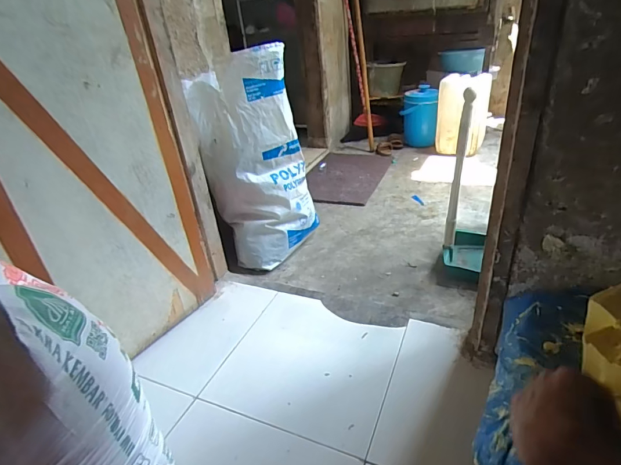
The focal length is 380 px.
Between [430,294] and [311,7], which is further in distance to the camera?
[311,7]

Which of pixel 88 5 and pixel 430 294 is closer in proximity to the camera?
pixel 88 5

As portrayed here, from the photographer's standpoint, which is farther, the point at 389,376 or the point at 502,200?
the point at 389,376

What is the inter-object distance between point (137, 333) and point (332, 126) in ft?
5.846

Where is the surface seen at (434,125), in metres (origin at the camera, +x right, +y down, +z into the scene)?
(0.718, -0.618, 2.216)

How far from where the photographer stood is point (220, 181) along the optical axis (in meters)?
1.292

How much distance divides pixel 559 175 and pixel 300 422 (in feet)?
2.192

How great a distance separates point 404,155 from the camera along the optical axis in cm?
220.0

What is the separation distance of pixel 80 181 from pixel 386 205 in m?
1.195

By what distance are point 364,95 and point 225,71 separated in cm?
139.4

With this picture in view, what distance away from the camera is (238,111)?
1211 mm

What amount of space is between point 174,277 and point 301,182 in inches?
21.42

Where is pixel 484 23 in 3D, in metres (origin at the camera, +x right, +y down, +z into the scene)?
(0.964, -1.160, 2.130)

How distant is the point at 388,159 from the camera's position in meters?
2.152

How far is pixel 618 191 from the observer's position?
61.8 centimetres

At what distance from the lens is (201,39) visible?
1358 mm

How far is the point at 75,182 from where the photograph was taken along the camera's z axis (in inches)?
30.98

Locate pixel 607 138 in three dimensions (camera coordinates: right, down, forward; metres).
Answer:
(0.460, -0.145, 0.594)

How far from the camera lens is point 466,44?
2.293 m

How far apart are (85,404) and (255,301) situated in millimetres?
637

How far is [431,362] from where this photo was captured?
877 millimetres

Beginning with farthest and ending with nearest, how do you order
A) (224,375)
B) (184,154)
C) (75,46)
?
(184,154) > (224,375) > (75,46)

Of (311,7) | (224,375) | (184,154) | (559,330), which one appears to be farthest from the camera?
(311,7)
